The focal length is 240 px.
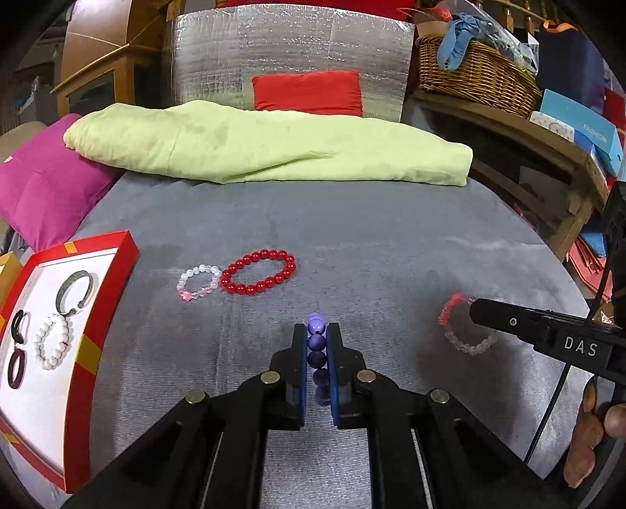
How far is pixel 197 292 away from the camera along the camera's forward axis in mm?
207

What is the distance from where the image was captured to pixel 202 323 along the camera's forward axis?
0.182 metres

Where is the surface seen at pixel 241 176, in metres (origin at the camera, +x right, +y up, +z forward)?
(-0.121, 0.157, 0.377)

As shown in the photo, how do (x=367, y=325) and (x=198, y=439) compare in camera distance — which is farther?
(x=367, y=325)

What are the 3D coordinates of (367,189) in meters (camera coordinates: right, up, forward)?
(0.093, 0.136, 0.387)

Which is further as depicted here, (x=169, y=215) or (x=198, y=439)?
(x=169, y=215)

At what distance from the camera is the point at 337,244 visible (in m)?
0.264

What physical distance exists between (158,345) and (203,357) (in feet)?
0.144

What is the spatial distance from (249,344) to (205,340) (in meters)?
0.037

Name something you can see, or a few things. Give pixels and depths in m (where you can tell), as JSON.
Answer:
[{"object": "purple bracelet", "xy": [316, 352]}, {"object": "grey blanket", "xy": [352, 235], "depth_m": 0.280}, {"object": "pale pink bracelet", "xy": [198, 281]}, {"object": "white bead bracelet", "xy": [53, 341]}, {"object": "silver cuff", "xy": [74, 291]}, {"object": "red tray", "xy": [128, 254], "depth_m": 0.202}]

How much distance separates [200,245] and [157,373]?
0.155 meters

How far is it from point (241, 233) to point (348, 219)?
0.443ft

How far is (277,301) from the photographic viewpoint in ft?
0.671

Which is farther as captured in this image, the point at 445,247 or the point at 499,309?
the point at 445,247

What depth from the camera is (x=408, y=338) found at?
180mm

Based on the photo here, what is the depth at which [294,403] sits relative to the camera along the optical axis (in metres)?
0.070

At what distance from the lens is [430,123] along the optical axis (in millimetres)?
872

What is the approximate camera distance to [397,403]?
65 mm
